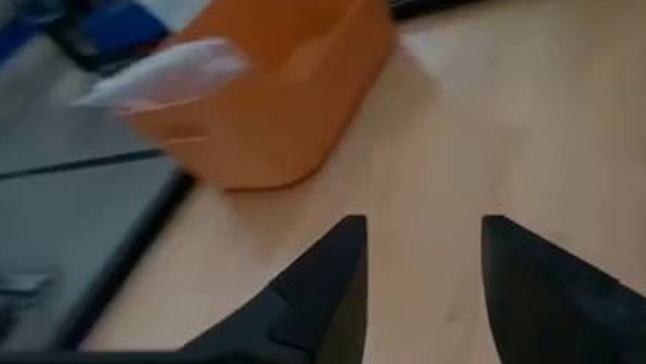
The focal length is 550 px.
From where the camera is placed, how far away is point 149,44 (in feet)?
9.870

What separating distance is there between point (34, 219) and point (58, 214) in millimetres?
178

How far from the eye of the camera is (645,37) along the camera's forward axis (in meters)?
0.378

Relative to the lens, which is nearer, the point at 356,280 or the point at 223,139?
the point at 356,280

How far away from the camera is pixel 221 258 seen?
0.468 metres

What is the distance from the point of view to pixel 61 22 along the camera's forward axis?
3562 mm

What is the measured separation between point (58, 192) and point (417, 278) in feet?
9.439

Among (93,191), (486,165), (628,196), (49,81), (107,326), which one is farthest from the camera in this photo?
(49,81)

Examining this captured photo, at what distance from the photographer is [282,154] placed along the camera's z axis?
1.496ft

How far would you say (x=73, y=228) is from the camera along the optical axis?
8.189 ft

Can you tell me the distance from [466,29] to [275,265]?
0.291 metres

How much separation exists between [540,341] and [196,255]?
43.9cm

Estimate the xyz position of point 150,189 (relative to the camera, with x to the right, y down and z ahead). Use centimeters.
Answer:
(-71.6, 2.8, 238.2)

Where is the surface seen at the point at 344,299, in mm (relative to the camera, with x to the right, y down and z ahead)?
(3, 16, 77)

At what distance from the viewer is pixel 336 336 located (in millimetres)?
74

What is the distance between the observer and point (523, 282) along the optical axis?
0.080 meters

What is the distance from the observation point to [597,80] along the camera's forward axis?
37.5 cm

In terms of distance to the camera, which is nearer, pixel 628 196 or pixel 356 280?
pixel 356 280

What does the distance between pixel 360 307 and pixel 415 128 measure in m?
0.366

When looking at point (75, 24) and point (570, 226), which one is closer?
point (570, 226)

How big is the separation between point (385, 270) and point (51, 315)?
80.90 inches

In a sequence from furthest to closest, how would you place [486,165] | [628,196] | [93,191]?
[93,191] > [486,165] > [628,196]

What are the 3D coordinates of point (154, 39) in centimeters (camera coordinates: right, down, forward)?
(-86.5, -74.0, 287.2)
